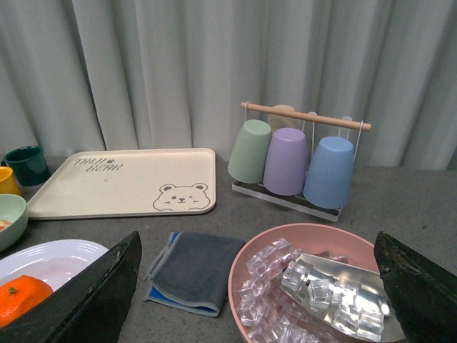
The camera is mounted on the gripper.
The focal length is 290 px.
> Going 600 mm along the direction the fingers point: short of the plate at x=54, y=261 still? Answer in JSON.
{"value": false}
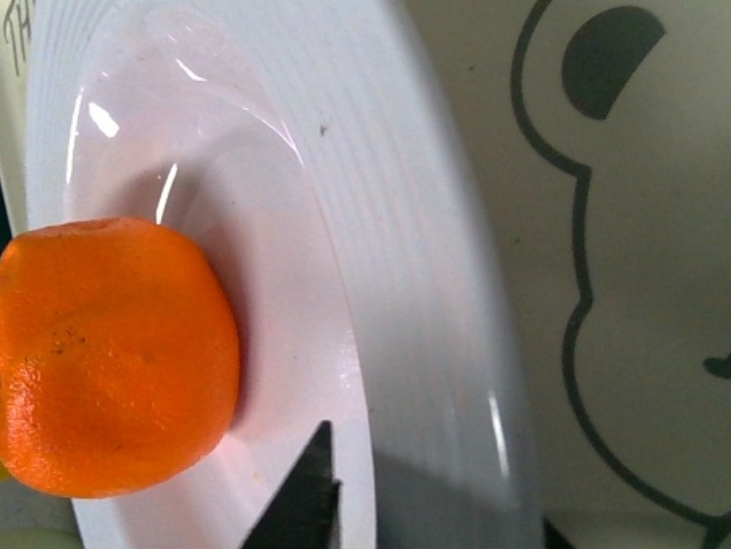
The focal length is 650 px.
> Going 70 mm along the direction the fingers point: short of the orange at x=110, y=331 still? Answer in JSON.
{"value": false}
